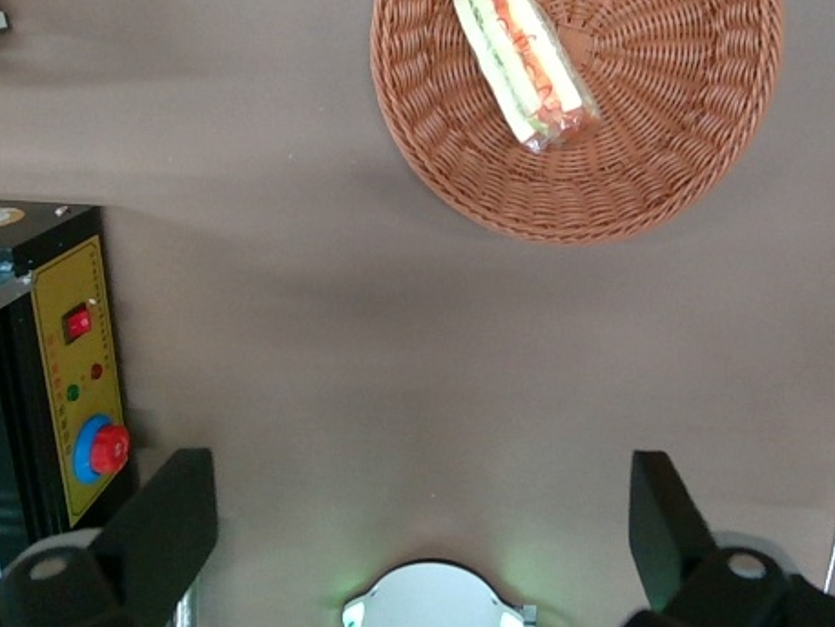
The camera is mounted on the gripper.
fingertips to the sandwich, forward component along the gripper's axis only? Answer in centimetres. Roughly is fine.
33

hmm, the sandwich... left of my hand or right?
right

